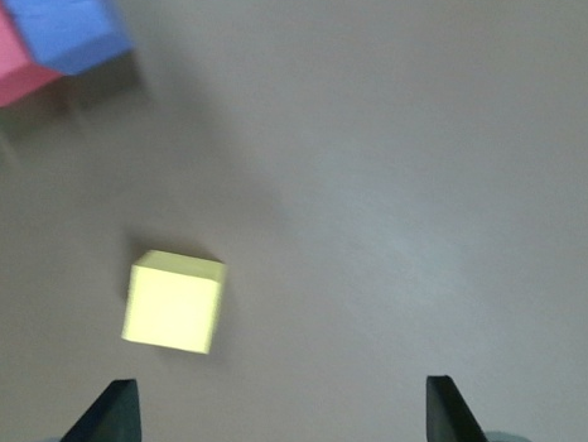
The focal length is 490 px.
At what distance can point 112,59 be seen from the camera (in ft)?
1.353

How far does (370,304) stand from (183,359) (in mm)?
177

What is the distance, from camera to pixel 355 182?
17.00 inches

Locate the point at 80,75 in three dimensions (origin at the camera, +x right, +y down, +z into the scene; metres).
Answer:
(-0.180, -0.123, 0.414)

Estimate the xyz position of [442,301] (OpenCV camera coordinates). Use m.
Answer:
(0.138, 0.074, 0.450)

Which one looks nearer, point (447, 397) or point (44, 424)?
point (447, 397)

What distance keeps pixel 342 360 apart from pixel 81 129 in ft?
1.011

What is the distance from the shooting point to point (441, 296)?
0.449m

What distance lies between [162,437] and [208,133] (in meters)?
0.282

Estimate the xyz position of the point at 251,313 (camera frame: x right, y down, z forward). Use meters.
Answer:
(-0.038, 0.083, 0.446)

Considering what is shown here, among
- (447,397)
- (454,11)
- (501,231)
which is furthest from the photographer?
(501,231)

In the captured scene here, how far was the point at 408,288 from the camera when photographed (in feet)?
1.468

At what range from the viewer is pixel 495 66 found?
421 mm

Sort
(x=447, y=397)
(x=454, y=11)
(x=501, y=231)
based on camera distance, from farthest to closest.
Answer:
(x=501, y=231), (x=454, y=11), (x=447, y=397)

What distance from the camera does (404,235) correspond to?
0.440 m

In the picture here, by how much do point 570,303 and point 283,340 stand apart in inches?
10.83

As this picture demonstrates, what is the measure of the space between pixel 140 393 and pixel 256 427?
0.111 m

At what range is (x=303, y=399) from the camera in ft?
1.505

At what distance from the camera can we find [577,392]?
46.6cm

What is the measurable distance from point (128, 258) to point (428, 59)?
1.035 feet

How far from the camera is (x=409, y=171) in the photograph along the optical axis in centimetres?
43.2

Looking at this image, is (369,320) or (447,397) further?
(369,320)
